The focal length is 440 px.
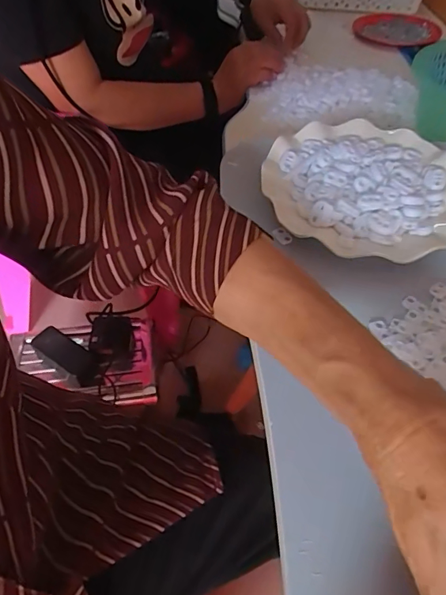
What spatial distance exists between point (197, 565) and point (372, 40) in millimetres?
905

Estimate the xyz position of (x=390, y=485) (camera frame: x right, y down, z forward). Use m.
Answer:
(0.069, 0.077, 0.181)

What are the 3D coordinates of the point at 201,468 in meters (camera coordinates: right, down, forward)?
(-0.021, 0.171, 0.445)

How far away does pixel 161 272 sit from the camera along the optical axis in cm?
28.8

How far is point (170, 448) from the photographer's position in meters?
0.445

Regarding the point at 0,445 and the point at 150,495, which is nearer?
the point at 0,445

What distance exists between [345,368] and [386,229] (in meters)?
0.179

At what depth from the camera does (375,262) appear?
1.090 feet

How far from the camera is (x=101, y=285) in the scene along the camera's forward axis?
283 mm

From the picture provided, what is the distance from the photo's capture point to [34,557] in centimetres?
29.7

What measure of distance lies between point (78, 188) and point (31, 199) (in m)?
0.024

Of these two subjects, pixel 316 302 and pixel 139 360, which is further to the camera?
pixel 139 360

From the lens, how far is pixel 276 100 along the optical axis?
65.4 cm

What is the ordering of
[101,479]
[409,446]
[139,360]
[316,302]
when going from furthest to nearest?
[139,360] > [101,479] > [316,302] > [409,446]

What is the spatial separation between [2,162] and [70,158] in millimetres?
34

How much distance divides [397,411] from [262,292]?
3.50 inches

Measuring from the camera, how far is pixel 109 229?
252 millimetres

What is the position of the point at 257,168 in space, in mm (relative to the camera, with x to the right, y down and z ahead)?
(32, -119, 404)

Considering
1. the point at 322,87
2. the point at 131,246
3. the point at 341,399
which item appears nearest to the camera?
the point at 341,399

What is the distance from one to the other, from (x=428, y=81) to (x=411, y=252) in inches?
13.17

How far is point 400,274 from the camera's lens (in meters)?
0.334

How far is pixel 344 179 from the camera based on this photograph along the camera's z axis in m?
0.385

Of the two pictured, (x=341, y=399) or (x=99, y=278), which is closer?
(x=341, y=399)
